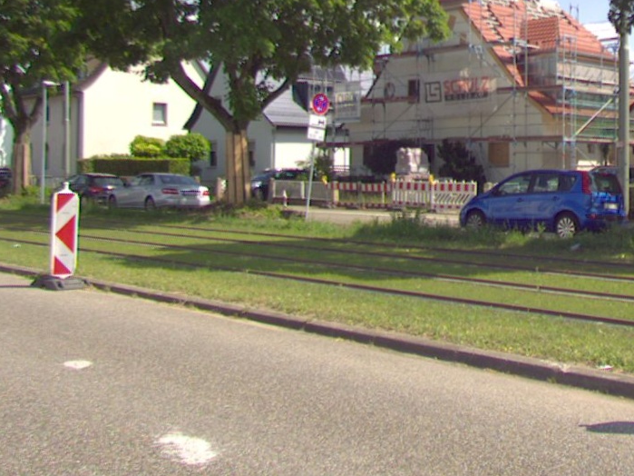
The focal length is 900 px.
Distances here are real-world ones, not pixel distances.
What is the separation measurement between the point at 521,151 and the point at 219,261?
2319cm

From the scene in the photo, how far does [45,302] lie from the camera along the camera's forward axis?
11985 mm

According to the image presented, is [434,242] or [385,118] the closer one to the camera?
[434,242]

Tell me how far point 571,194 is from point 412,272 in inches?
236

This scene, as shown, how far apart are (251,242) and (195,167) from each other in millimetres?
38032

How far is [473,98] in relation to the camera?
37.6 metres

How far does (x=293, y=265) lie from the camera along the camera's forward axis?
15149 millimetres

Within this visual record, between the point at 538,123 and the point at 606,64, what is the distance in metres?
5.60

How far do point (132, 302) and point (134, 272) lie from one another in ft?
8.13

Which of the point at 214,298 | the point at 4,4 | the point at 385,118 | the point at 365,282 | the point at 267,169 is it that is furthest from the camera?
the point at 267,169

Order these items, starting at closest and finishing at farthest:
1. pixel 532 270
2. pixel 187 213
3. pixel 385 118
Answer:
pixel 532 270, pixel 187 213, pixel 385 118

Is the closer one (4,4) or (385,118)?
(4,4)

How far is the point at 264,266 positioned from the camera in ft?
49.5

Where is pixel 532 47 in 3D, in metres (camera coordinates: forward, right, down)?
(37.62, 9.16, -7.90)

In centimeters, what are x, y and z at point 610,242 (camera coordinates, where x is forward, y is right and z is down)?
(1560, 519, 14)

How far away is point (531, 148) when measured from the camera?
36.3 m

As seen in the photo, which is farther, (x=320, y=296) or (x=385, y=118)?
(x=385, y=118)

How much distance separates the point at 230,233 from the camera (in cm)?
2390

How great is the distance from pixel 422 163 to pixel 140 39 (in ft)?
44.5

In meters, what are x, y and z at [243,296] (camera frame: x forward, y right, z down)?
(10.53, -0.76, 0.61)

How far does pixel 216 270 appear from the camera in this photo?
14459 mm

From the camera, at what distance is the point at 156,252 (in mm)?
18380

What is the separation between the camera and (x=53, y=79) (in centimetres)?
3858
